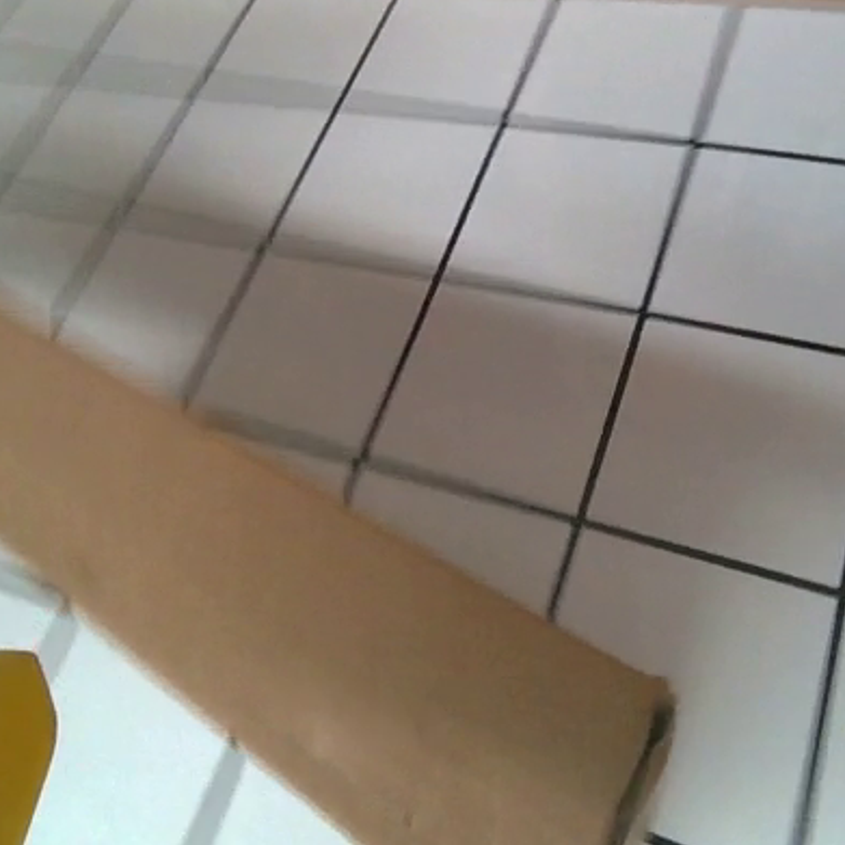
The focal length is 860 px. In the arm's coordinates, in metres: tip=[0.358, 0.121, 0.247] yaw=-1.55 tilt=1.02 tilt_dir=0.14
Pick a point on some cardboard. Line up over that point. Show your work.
Cardboard: pixel (478, 744)
Spot straight below the gripper: (541, 768)
Gap right in the picture ≈ -0.012 m
Gap up in the picture ≈ 0.004 m
Picture right, in the arm's axes = (cos(yaw), sin(yaw)) = (cos(-1.55), sin(-1.55)) = (0.021, -1.000)
Picture up, in the arm's axes = (-sin(yaw), cos(yaw)) = (1.000, 0.021)
Move = gap right × picture right + gap up × picture up = -0.012 × (0.021, -1.000) + 0.004 × (1.000, 0.021) = (0.004, 0.012) m
Target = tip + move = (0.358, 0.121) + (0.004, 0.012) = (0.362, 0.133) m
Distance to move = √(0.004² + 0.012²) = 0.013 m
Already lined up (within 0.02 m)? 0.013 < 0.02, so yes
